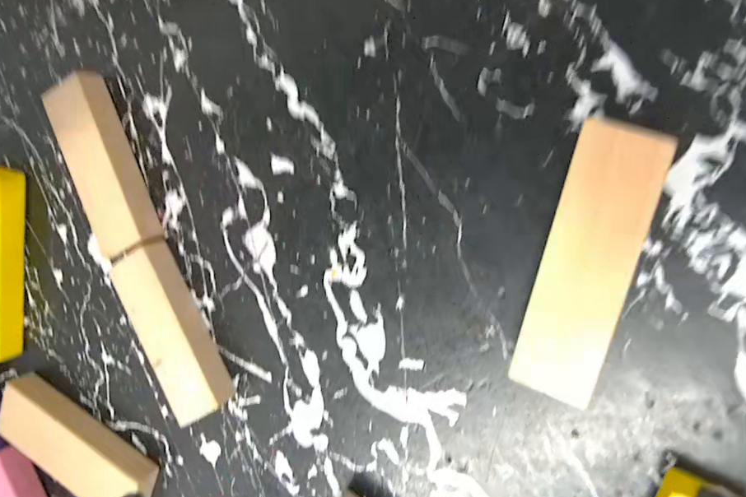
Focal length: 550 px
I'm curious how wide the plain tan wooden block at x=619, y=167 is.
Answer: 3.0 cm
Sanity check: how long is the plain tan wooden block at x=619, y=167 really?
Answer: 9.1 cm
From where the camera stands, is the plain tan wooden block at x=619, y=167 or the pink block at x=10, y=490 closer?
Answer: the plain tan wooden block
Straight-line distance, the plain tan wooden block at x=619, y=167 to the pink block at x=10, y=490?
Answer: 34.6 cm
